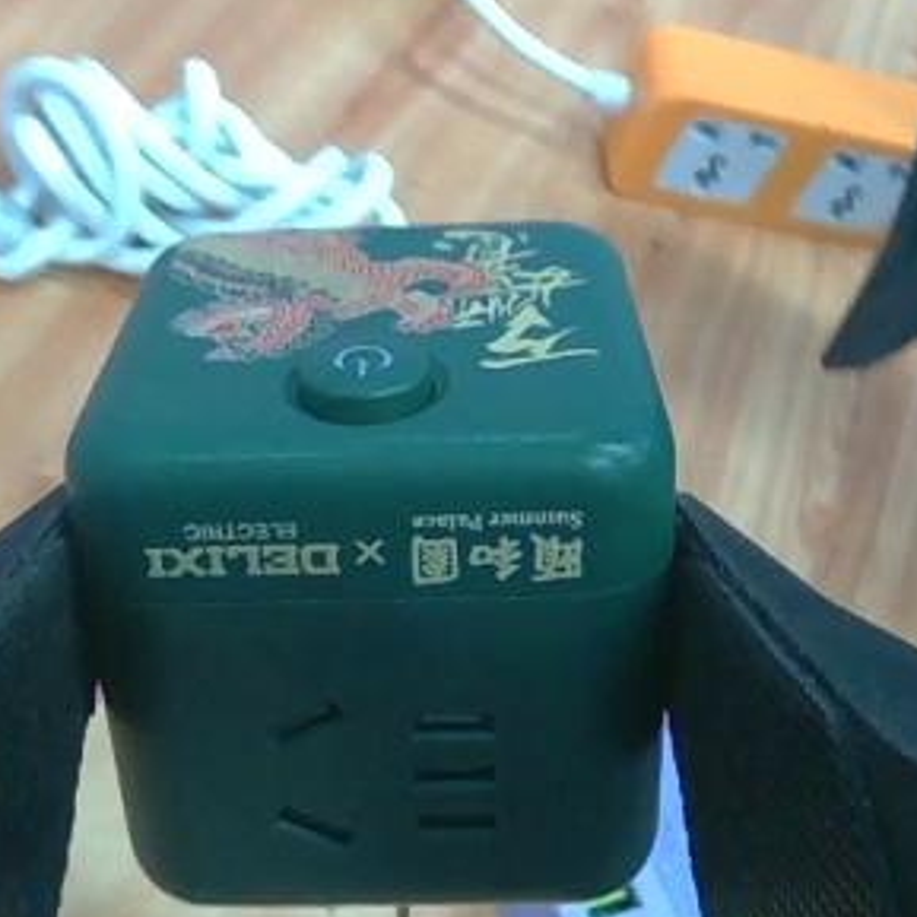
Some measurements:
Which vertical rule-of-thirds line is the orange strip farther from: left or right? left
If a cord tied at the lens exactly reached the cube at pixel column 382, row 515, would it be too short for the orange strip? yes
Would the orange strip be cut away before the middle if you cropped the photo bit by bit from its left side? no
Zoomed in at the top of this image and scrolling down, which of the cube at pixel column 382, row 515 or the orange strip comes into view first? the orange strip
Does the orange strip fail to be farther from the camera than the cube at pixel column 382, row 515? no
